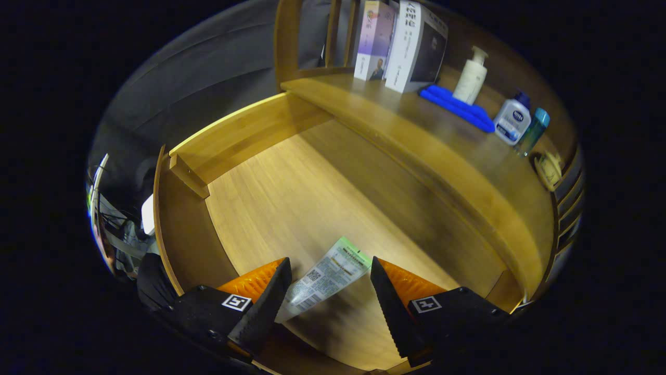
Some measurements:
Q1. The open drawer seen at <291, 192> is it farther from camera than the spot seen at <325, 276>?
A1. Yes.

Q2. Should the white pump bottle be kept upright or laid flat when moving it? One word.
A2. Upright

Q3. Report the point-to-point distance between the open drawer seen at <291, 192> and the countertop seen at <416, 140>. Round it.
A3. ~7 inches.

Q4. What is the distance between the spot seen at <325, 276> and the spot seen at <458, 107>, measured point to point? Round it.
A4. ~13 inches.

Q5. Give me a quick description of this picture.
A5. A gripper with black and orange fingers is over an open wooden drawer holding a printed plastic packet, with books and toiletries on the wooden surface above.

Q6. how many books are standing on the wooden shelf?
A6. There are two books standing on it.

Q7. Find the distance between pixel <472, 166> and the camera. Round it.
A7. ~5 inches.

